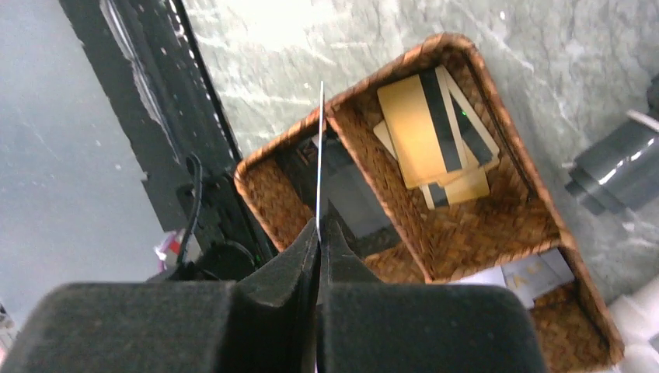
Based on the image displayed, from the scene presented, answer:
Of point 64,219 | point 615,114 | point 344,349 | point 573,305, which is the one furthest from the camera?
point 64,219

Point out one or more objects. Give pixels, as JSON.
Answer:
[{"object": "thin card", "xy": [320, 155]}]

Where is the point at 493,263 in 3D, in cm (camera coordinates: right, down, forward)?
(10.9, 5.4, 23.1)

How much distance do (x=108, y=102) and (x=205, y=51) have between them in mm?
129

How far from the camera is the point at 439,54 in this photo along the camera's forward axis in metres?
0.260

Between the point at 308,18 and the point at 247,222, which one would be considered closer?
the point at 308,18

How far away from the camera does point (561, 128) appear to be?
26.4 cm

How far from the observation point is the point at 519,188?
285 millimetres

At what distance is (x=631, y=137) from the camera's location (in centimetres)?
22.1

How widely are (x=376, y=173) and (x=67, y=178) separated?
385 millimetres

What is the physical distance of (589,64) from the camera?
0.806ft

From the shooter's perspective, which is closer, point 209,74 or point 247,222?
point 209,74

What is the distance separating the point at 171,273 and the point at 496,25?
31.7 cm

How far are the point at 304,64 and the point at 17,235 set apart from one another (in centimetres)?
47.7

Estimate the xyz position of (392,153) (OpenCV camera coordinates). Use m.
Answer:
(0.050, -0.028, 0.297)

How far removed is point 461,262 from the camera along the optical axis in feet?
0.837

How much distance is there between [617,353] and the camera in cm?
23.4

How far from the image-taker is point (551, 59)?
25.0cm
